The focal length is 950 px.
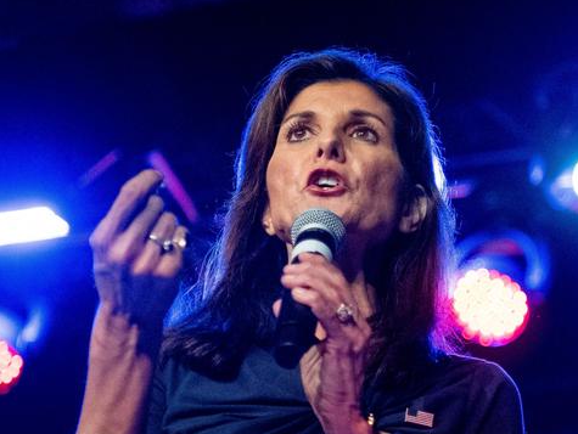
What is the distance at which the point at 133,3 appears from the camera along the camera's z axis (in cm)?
431

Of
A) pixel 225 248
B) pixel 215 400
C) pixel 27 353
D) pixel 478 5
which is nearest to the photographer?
pixel 215 400

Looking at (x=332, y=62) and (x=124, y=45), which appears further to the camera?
(x=124, y=45)

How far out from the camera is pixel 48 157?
170 inches

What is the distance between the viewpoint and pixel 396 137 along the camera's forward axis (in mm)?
2271

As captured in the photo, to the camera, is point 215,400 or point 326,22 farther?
point 326,22

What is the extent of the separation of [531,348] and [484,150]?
2.99 ft

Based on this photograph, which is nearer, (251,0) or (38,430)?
(251,0)

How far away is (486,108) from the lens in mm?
4194

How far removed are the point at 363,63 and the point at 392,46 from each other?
56.8 inches

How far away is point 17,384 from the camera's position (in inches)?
190

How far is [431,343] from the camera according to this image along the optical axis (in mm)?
2062

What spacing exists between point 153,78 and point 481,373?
2.60 metres

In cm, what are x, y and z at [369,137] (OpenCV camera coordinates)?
(18, -18, 215)

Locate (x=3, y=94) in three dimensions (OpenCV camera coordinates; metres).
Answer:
(-1.31, -0.56, 4.33)

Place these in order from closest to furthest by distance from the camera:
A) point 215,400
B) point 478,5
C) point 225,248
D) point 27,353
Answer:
1. point 215,400
2. point 225,248
3. point 478,5
4. point 27,353

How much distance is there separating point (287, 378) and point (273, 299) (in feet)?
1.11

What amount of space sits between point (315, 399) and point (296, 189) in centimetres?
46

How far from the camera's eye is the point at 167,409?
1981 millimetres

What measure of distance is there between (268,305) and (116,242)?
770mm

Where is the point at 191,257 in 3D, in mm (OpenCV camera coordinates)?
(-165, 68, 1598)

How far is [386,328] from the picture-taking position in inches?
81.4

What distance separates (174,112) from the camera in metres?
4.20
